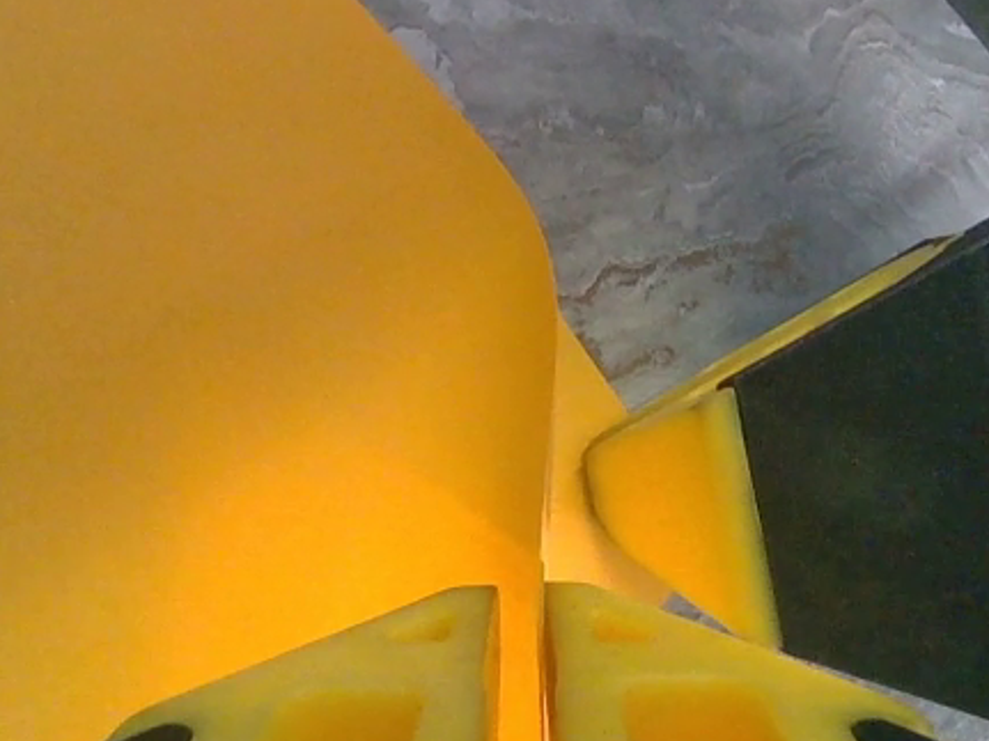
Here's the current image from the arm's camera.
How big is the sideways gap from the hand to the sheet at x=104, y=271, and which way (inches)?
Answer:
2.1 in left
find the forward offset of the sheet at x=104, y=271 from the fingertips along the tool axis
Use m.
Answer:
about 0.037 m
